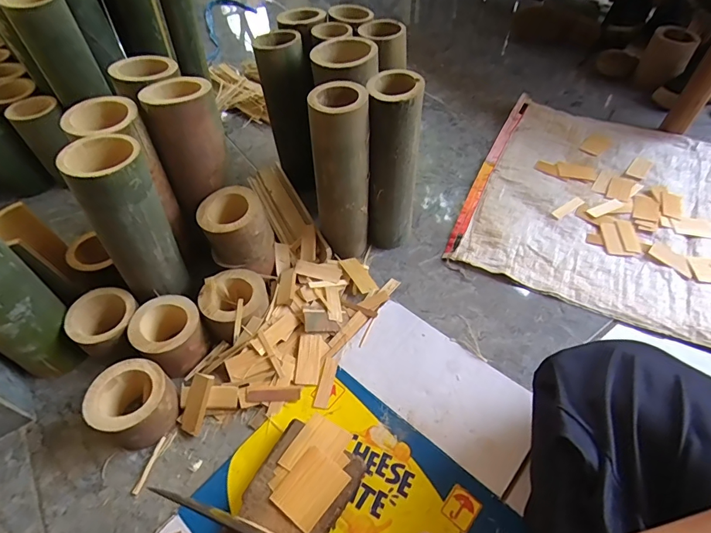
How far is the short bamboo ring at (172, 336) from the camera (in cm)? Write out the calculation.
Opposite edges: (139, 307), (200, 361)
True size ≈ 11.4 cm
Size in pixels = sqrt((200 - 139)^2 + (361 - 307)^2) = 81 px
Focal length ≈ 410 px
Distance from the camera = focal length * true size / size in pixels = 410 * 11.4 / 81 = 57.7 cm
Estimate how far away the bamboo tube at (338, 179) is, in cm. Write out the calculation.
Opposite edges: (337, 80), (344, 258)
True size ≈ 27.6 cm
Size in pixels = sqrt((344 - 337)^2 + (258 - 80)^2) = 178 px
Distance from the camera = focal length * true size / size in pixels = 410 * 27.6 / 178 = 63.6 cm
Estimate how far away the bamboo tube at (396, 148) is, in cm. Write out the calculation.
Opposite edges: (396, 68), (396, 247)
True size ≈ 28.8 cm
Size in pixels = 247 - 68 = 179 px
Distance from the camera = focal length * true size / size in pixels = 410 * 28.8 / 179 = 66.0 cm
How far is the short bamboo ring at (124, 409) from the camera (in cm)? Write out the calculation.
Opposite edges: (81, 407), (178, 407)
True size ≈ 12.4 cm
Size in pixels = 178 - 81 = 97 px
Distance from the camera = focal length * true size / size in pixels = 410 * 12.4 / 97 = 52.4 cm
